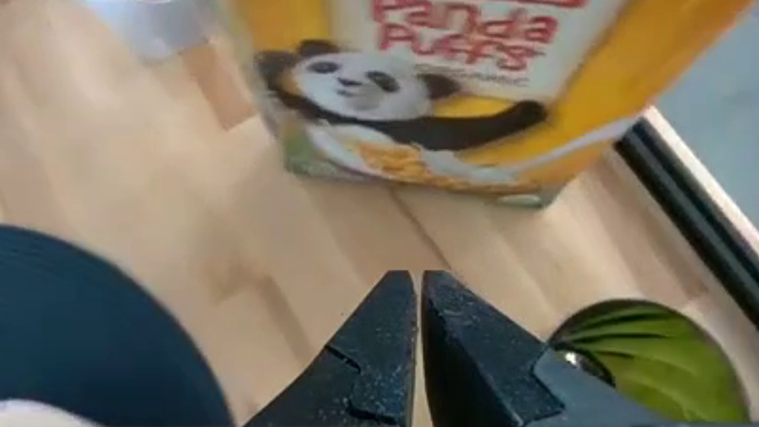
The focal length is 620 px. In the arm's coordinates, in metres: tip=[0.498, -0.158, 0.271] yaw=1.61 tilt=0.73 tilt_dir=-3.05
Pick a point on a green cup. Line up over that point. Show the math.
Green cup: pixel (642, 359)
Spot straight below the gripper: (410, 397)
Error right in the image ≈ 0.094 m
Error up in the image ≈ 0.007 m
Image right, in the arm's axes = (cos(yaw), sin(yaw)) = (cos(1.61), sin(1.61)) = (-0.039, 0.999)
Image up, in the arm's axes = (-sin(yaw), cos(yaw)) = (-0.999, -0.039)
Move = error right × image right + error up × image up = 0.094 × (-0.039, 0.999) + 0.007 × (-0.999, -0.039) = (-0.011, 0.094) m
Goal = tip + move = (0.498, -0.158) + (-0.011, 0.094) = (0.487, -0.064) m
Length of the move = √((-0.011)² + 0.094²) = 0.095 m
Already lined up (within 0.02 m)? 0.095 ≥ 0.02, so no
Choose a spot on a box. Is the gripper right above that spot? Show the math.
Box: pixel (525, 14)
Spot straight below the gripper: (410, 397)
Error right in the image ≈ 0.036 m
Error up in the image ≈ 0.105 m
Image right, in the arm's axes = (cos(yaw), sin(yaw)) = (cos(1.61), sin(1.61)) = (-0.039, 0.999)
Image up, in the arm's axes = (-sin(yaw), cos(yaw)) = (-0.999, -0.039)
Move = error right × image right + error up × image up = 0.036 × (-0.039, 0.999) + 0.105 × (-0.999, -0.039) = (-0.106, 0.032) m
Goal = tip + move = (0.498, -0.158) + (-0.106, 0.032) = (0.392, -0.126) m
Length of the move = √((-0.106)² + 0.032²) = 0.111 m
Lined up (within 0.02 m)? 0.111 ≥ 0.02, so no
